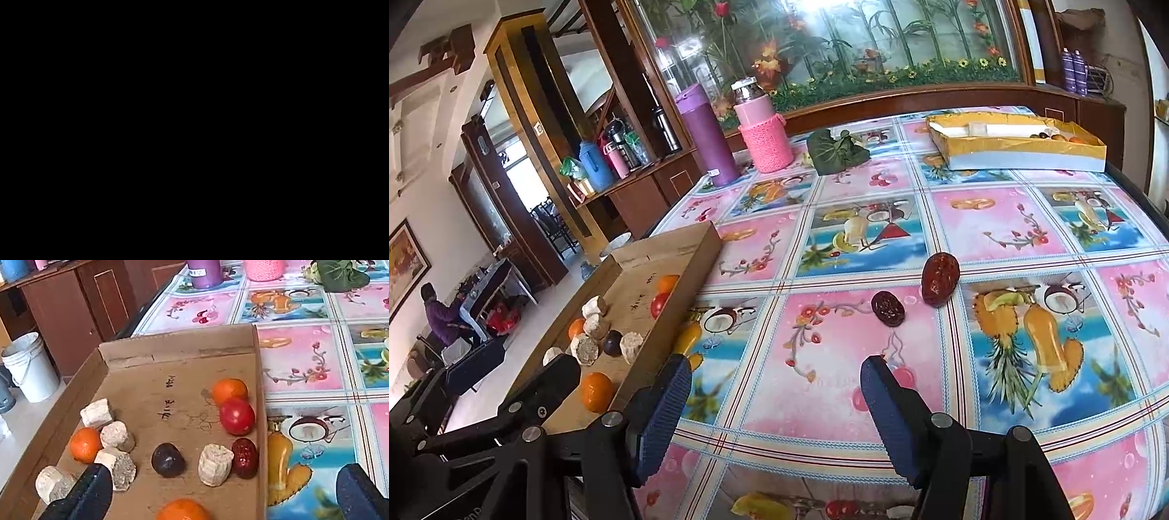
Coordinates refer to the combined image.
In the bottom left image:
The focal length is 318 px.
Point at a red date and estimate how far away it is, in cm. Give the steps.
Location: (246, 458)
Endpoints: (245, 438), (245, 478)
Span in the image = 478 - 438 = 40 px
True span ≈ 3.0 cm
Depth = focal length · true span / span in the image = 318 · 3.0 / 40 = 23.9 cm
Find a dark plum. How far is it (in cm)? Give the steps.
Location: (167, 460)
Endpoints: (155, 448), (180, 474)
Span in the image = √((180 - 155)² + (474 - 448)²) = 36 px
True span ≈ 2.8 cm
Depth = focal length · true span / span in the image = 318 · 2.8 / 36 = 24.7 cm
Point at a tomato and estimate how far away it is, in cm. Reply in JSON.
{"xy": [237, 416], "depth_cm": 25.7}
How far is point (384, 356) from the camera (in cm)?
32.4
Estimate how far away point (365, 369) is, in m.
0.312
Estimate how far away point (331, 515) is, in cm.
19.5
